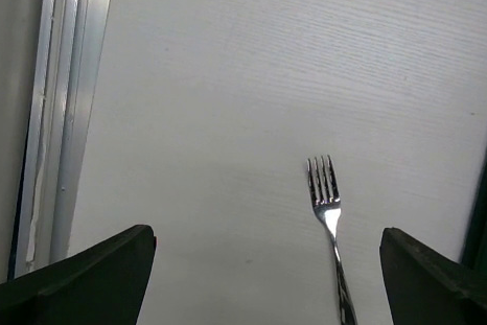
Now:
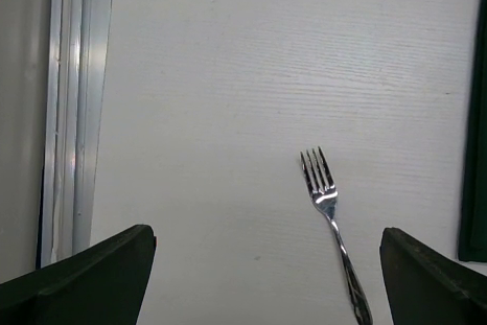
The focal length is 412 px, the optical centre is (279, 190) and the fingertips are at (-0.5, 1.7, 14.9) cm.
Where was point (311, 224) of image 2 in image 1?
[309, 233]
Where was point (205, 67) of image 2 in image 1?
[215, 49]
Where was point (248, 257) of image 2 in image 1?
[239, 259]
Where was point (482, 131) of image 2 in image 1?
out of view
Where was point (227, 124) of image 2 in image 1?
[232, 116]
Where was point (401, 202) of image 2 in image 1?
[406, 221]
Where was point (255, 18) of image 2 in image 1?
[276, 1]
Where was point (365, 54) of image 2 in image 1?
[391, 59]
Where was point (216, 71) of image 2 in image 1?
[227, 56]
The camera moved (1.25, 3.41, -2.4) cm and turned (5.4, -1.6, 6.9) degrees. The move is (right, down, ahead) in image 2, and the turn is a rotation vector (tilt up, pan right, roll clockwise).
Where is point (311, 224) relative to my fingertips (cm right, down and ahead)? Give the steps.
In image 1: (309, 233)
Lens distortion: small
Without the rotation = (309, 233) rotated by (-5.4, 1.6, -6.9) degrees = (328, 268)
Parallax in y = 268 − 224 = 44 px
Pixels from centre = 268 − 190 = 78 px
Depth = (focal length × move down − pixels from centre × move ahead) ÷ parallax = (412 × 3.41 − 78 × (-2.4)) ÷ 44 = (1404.92 − (-187.2)) ÷ 44 = 1592.12 ÷ 44 = 36.2 cm
Right of the camera = (x − centre x) × depth ÷ focal length = (311 − 279) × 36.2 ÷ 412 = 2.8 cm
Down from the camera = (y − centre y) × depth ÷ focal length = (224 − 190) × 36.2 ÷ 412 = 3.0 cm
From the fingertips = (right, down, depth) − fingertips = (2.8, 3.0, 36.2) − (-0.5, 1.7, 14.9) = (3.3, 1.3, 21.3) cm
Would the fingertips close on that exact spot? no
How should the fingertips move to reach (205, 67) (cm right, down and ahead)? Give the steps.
In image 1: (215, 49)
Lens distortion: small
Without the rotation = (215, 49) rotated by (-5.4, 1.6, -6.9) degrees = (215, 99)
Parallax in y = 99 − 67 = 32 px
Pixels from centre = 99 − 190 = -91 px
Depth = (focal length × move down − pixels from centre × move ahead) ÷ parallax = (412 × 3.41 − (-91) × (-2.4)) ÷ 32 = (1404.92 − 218.4) ÷ 32 = 1186.52 ÷ 32 = 37.1 cm
Right of the camera = (x − centre x) × depth ÷ focal length = (205 − 279) × 37.1 ÷ 412 = -6.7 cm
Down from the camera = (y − centre y) × depth ÷ focal length = (67 − 190) × 37.1 ÷ 412 = -11.1 cm
From the fingertips = (right, down, depth) − fingertips = (-6.7, -11.1, 37.1) − (-0.5, 1.7, 14.9) = (-6.2, -12.8, 22.2) cm
Would the fingertips close on that exact spot? no
